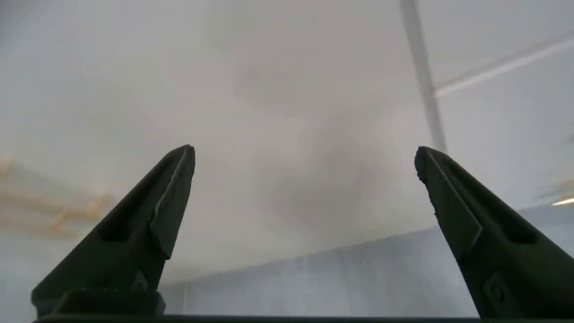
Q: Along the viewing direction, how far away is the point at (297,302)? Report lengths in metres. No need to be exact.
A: 0.79 m.
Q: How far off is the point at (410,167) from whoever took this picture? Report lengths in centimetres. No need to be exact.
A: 30 cm.
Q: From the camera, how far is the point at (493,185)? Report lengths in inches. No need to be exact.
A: 14 in.
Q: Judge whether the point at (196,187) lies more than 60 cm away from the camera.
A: No.
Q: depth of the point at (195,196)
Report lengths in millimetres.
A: 306 mm.
